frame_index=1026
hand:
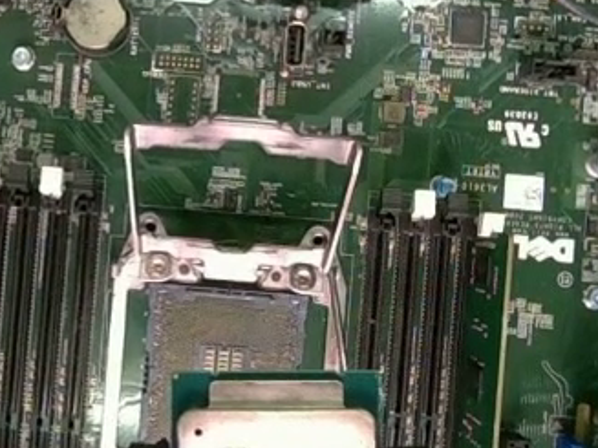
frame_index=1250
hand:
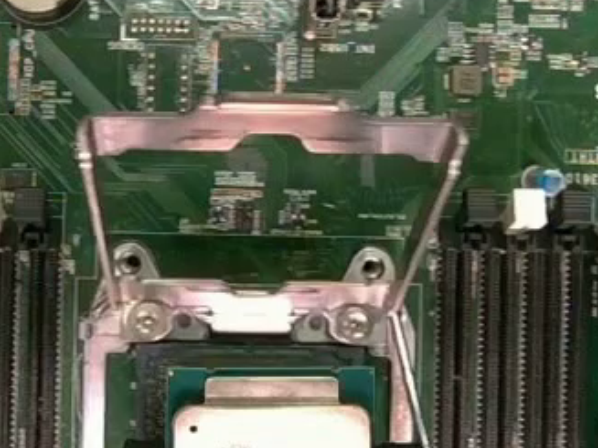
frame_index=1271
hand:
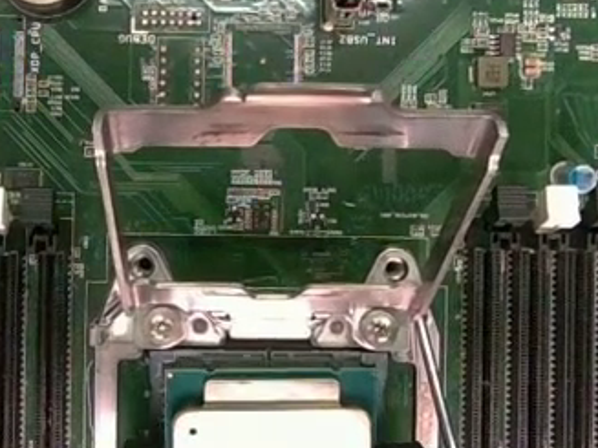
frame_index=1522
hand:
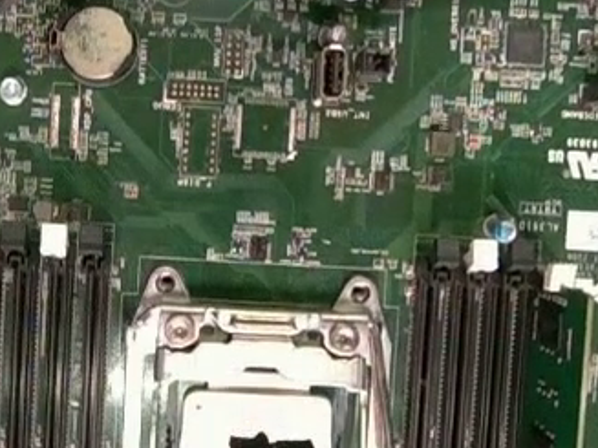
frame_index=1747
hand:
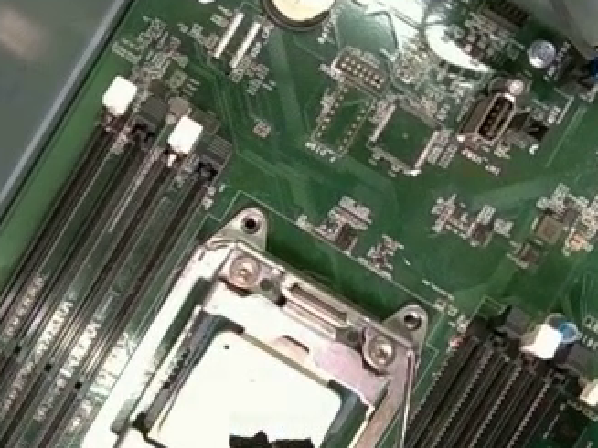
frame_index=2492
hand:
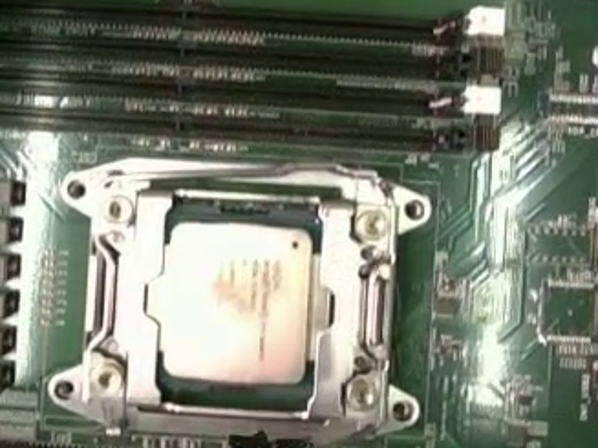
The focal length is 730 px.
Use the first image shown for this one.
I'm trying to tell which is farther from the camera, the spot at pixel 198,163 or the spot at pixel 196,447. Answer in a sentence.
The farther one is the spot at pixel 198,163.
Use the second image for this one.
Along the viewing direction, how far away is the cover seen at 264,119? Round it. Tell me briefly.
Somewhere near 7 in.
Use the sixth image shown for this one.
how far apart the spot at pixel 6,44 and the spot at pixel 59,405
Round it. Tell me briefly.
Roughly 4 in.
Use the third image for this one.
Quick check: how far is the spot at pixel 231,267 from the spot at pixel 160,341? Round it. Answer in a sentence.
That's roughly 1 in.
